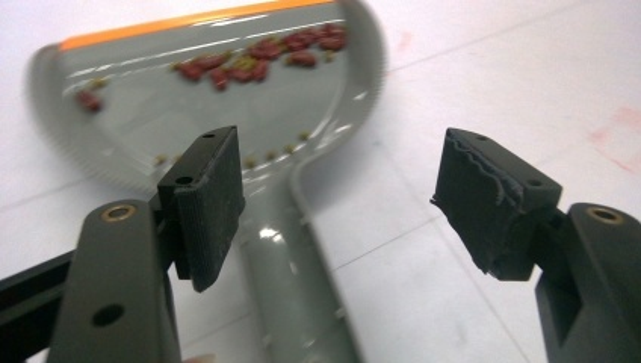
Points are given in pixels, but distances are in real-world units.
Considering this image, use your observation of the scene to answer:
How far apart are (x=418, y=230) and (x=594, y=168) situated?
0.358ft

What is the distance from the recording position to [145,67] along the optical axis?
0.624 ft

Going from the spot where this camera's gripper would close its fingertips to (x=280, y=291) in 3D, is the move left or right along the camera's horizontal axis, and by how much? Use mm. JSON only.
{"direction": "left", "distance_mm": 22}

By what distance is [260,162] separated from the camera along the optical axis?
16.6cm

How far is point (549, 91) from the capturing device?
0.201 metres

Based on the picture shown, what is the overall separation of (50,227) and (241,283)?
9.0 cm

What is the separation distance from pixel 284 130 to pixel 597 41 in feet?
0.741

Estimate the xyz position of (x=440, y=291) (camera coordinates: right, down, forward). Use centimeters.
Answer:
(5.2, 4.7, 14.2)

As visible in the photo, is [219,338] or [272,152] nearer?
[219,338]

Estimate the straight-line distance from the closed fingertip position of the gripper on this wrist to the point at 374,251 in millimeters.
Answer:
58

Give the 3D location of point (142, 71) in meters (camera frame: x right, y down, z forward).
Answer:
(-0.103, -0.064, 0.189)

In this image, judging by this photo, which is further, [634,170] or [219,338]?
[634,170]

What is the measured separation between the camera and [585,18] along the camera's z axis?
0.235m

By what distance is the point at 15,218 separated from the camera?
0.145 m

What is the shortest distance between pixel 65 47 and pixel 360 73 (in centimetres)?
16.9

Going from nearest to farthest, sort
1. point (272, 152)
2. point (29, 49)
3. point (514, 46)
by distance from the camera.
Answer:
1. point (272, 152)
2. point (29, 49)
3. point (514, 46)

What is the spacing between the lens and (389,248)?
150 mm

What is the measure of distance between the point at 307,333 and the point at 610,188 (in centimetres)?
17.2

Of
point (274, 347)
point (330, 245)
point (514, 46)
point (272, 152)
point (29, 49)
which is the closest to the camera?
point (274, 347)

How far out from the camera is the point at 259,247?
0.145 metres

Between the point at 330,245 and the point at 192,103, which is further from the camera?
the point at 192,103

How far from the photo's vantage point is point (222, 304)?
0.134 meters

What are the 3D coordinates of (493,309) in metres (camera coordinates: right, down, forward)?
(0.074, 0.055, 0.140)

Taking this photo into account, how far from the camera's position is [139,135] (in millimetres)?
170

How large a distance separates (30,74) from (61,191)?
0.077 metres

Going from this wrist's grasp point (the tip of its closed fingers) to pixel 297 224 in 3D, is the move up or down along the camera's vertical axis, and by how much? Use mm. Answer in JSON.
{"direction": "down", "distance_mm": 24}

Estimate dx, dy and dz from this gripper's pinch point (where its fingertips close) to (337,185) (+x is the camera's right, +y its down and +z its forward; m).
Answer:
(0.004, 0.006, 0.057)
